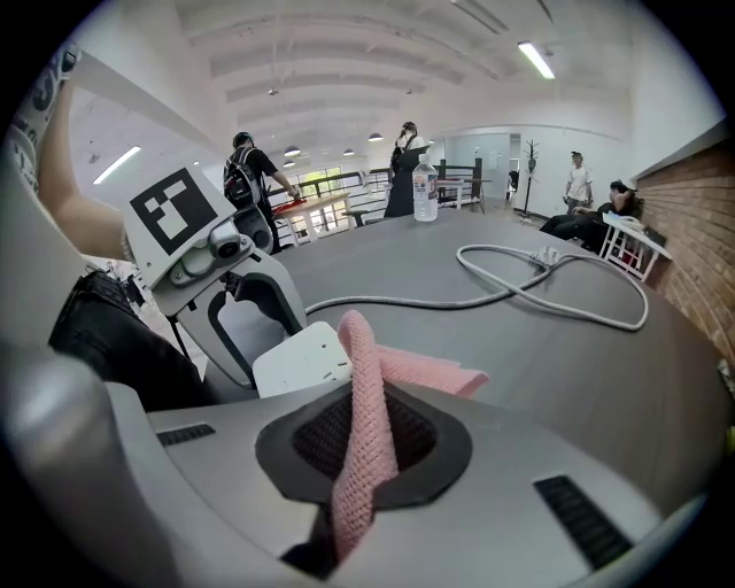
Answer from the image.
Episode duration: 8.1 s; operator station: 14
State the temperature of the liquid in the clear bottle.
I can't tell the liquid's temperature from a photo.

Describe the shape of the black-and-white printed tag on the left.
Square

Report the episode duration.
8.1 s

Quick one: the surface at (404,307) or the cloth at (365,402), which is farther out from the camera? Reply in plain English.
It's the surface at (404,307).

So how far away from us is the surface at (515,207) in this picture? Reply in plain English.
343.0 cm.

Compared to the surface at (397,425), how much farther from the lens is the surface at (299,299)? Reply in plain English.
Around 11.3 cm, I think.

Which sits in front relative to the camera, the strip at (302,358) or the surface at (409,265)? Reply in plain English.
That would be the strip at (302,358).

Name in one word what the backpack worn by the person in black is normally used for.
Carrying

